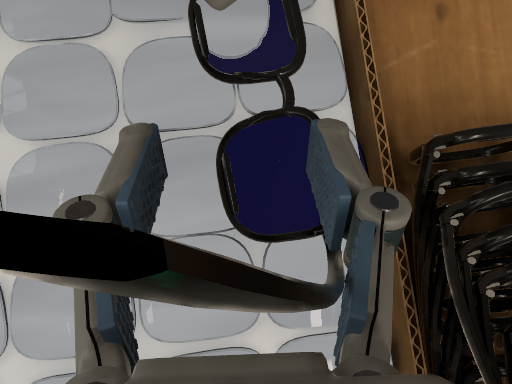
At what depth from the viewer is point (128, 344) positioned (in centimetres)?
8.4

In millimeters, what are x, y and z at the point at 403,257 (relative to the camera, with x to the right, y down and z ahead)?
(59, 26, 148)

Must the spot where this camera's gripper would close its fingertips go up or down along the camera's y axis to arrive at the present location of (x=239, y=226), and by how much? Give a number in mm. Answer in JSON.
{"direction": "down", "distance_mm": 24}

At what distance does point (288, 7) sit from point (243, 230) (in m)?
0.103

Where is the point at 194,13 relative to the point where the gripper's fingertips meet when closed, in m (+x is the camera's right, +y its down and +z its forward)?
(-0.021, -0.072, 0.033)

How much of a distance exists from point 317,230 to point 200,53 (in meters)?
0.094

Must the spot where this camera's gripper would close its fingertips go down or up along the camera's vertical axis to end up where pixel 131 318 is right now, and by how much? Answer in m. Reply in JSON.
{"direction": "down", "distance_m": 0.043}

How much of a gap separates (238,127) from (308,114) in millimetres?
31

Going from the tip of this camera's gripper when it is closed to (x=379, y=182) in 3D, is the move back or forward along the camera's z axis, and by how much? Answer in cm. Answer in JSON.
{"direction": "forward", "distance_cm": 2.1}

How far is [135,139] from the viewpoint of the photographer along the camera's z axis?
0.126 meters

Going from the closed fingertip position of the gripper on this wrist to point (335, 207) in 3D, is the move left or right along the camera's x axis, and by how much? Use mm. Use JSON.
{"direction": "right", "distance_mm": 31}

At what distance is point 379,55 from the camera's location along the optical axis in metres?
0.195

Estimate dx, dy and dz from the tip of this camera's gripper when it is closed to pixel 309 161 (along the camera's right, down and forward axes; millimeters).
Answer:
(28, -3, 10)

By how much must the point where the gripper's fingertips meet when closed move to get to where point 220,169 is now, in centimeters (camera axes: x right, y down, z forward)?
(-0.8, 0.0, 2.3)

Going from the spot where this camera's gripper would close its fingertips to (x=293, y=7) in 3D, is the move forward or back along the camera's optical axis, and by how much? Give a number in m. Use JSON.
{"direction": "forward", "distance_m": 0.032}

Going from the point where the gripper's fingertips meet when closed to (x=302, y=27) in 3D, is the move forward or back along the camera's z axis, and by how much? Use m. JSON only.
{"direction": "forward", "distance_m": 0.031}

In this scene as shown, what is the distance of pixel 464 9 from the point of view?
0.200 m

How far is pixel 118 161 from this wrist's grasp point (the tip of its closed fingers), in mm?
41

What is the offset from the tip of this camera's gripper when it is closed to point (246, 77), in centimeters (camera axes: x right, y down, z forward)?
(0.3, -4.1, 2.7)

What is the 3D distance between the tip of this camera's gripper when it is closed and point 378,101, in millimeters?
69
